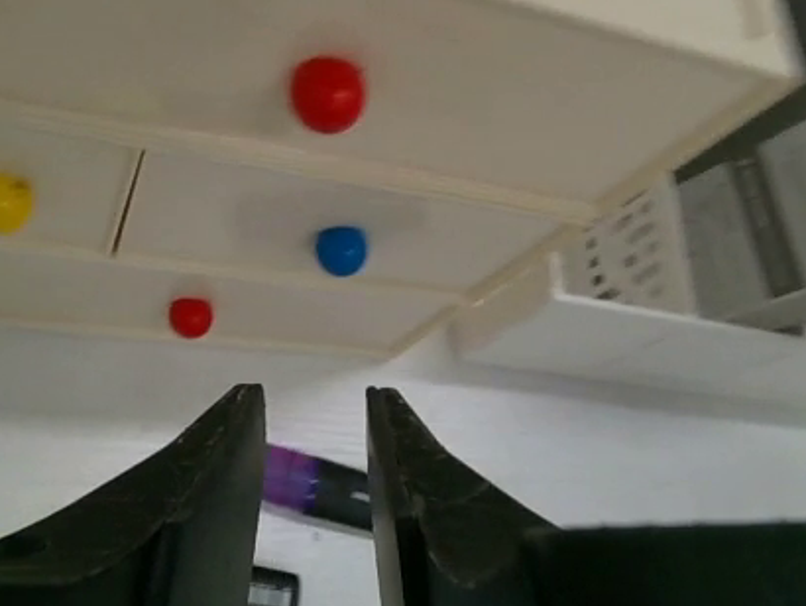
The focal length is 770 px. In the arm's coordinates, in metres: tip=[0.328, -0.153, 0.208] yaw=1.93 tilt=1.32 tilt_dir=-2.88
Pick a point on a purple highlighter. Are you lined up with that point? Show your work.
Purple highlighter: at (309, 484)
Where the gripper would land if lowered vertically: (147, 536)
Gap right in the picture ≈ 0.067 m
Gap up in the picture ≈ 0.023 m
Picture right, in the arm's axes = (cos(yaw), sin(yaw)) = (cos(1.93), sin(1.93)) = (-0.352, 0.936)
Picture up, in the arm's axes = (-sin(yaw), cos(yaw)) = (-0.936, -0.352)
Move = gap right × picture right + gap up × picture up = 0.067 × (-0.352, 0.936) + 0.023 × (-0.936, -0.352) = (-0.045, 0.055) m
Goal = tip + move = (0.328, -0.153) + (-0.045, 0.055) = (0.283, -0.098) m
Distance to move = √((-0.045)² + 0.055²) = 0.071 m
Lined up (within 0.02 m)? 0.071 ≥ 0.02, so no
